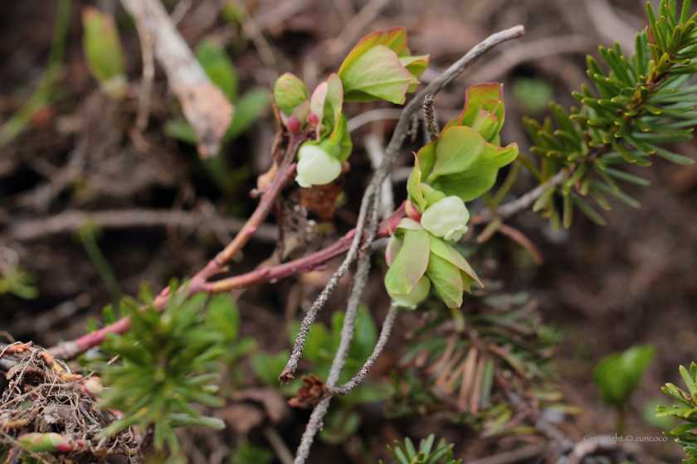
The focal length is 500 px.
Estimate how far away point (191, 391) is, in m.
0.06
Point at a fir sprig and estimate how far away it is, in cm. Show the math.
Location: (165, 368)
Endpoints: (145, 441), (185, 292)
Size in the image = sqrt((185 - 145)^2 + (441 - 292)^2) = 154 px
Real size: about 1.8 cm
Distance = focal length * real size / size in the image = 500 * 1.8 / 154 = 5.8 cm
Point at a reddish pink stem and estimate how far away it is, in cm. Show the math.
Location: (231, 283)
Endpoints: (51, 353), (405, 214)
Size in the image = sqrt((405 - 51)^2 + (353 - 214)^2) = 380 px
Real size: about 6.1 cm
Distance = focal length * real size / size in the image = 500 * 6.1 / 380 = 8.0 cm
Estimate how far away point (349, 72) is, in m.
0.07
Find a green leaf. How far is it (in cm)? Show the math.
Location: (467, 163)
Endpoints: (428, 176), (517, 148)
Size in the image = sqrt((517 - 428)^2 + (176 - 148)^2) = 93 px
Real size: about 1.3 cm
Distance = focal length * real size / size in the image = 500 * 1.3 / 93 = 7.0 cm
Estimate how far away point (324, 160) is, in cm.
7.3
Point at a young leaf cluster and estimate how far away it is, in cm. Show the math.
Location: (446, 200)
Endpoints: (408, 306), (491, 84)
Size in the image = sqrt((491 - 408)^2 + (306 - 84)^2) = 237 px
Real size: about 3.3 cm
Distance = focal length * real size / size in the image = 500 * 3.3 / 237 = 7.0 cm
